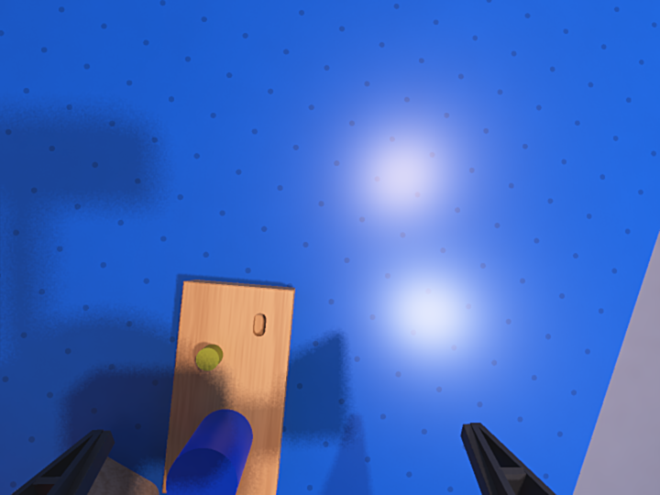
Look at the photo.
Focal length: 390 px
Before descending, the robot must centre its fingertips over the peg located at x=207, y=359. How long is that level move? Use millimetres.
36 mm
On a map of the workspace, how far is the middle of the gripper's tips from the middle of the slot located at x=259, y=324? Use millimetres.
25 mm
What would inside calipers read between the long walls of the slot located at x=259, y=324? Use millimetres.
5 mm
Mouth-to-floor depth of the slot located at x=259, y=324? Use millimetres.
5 mm
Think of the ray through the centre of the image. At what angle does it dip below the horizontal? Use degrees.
86 deg
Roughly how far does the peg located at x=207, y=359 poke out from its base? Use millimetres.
8 mm
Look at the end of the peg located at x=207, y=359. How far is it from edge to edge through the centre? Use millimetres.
9 mm
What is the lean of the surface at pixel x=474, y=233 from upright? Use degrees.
90 deg
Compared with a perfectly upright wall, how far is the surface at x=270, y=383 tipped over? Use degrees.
90 deg
